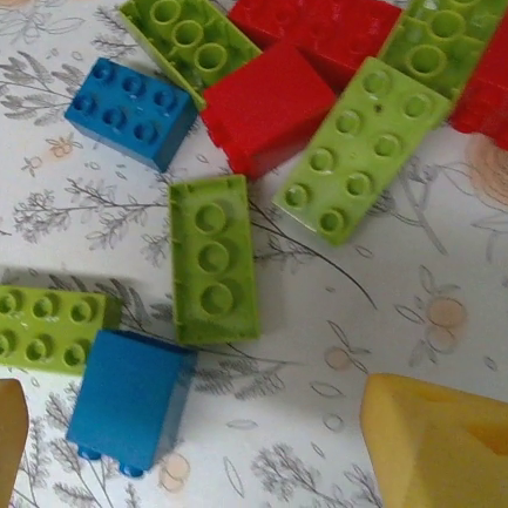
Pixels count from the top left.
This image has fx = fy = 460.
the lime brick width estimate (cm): 3.1
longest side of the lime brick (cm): 6.4
